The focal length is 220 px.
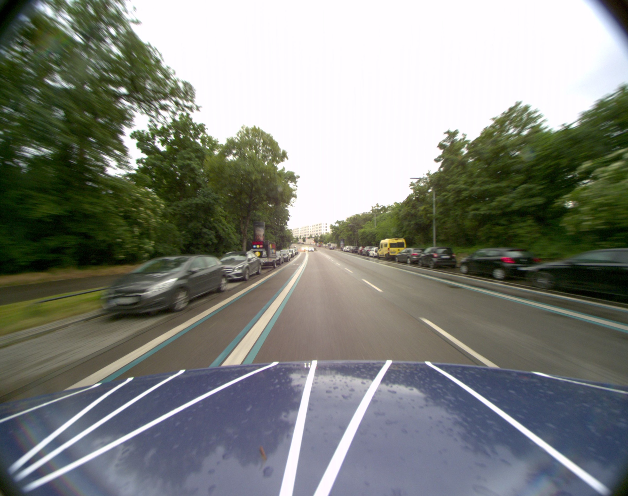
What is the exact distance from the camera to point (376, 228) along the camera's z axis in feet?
116

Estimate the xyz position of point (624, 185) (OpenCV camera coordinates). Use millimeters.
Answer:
(11564, -2433, 8244)

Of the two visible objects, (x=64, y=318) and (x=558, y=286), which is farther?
(x=558, y=286)

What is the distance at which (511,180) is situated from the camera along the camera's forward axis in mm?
14083

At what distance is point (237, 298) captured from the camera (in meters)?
7.67

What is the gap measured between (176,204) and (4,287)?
51.0ft

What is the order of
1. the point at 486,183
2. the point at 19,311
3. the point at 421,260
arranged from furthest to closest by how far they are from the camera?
the point at 421,260 → the point at 486,183 → the point at 19,311

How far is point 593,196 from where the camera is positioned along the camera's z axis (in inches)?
374

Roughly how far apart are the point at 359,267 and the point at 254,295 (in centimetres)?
1029

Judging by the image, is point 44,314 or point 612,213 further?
point 612,213

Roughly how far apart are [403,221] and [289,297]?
2844 centimetres

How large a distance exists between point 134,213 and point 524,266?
2099 cm

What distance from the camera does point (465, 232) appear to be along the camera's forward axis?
21.5 m

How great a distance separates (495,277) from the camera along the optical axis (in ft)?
35.9

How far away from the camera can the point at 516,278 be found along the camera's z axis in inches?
415

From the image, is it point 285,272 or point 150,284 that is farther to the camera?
point 285,272

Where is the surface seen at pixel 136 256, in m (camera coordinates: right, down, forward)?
(-11.76, 0.37, 14.49)

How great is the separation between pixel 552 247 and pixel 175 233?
25914 mm

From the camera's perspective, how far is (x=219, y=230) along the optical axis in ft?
80.9

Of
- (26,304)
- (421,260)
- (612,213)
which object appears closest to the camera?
(26,304)

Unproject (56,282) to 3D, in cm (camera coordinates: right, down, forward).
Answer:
(-1144, 143, 976)

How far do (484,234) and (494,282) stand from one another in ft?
27.1

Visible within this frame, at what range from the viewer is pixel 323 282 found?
10020 millimetres
